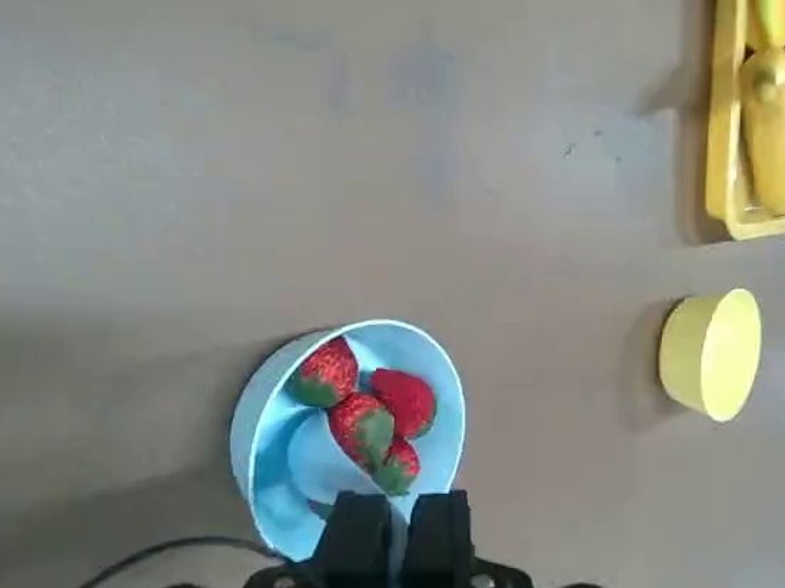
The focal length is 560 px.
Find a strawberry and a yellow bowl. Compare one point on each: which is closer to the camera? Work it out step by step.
Strawberry: pixel (406, 395), depth ≈ 27.5 cm
Yellow bowl: pixel (729, 325), depth ≈ 51.8 cm
Depths: 27.5 < 51.8
Answer: strawberry
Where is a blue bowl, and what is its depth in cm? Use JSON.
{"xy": [272, 471], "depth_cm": 26.0}
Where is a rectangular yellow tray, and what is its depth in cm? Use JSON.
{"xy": [729, 202], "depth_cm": 47.9}
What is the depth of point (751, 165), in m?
0.54
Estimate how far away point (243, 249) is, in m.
0.25
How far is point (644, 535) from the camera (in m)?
0.53
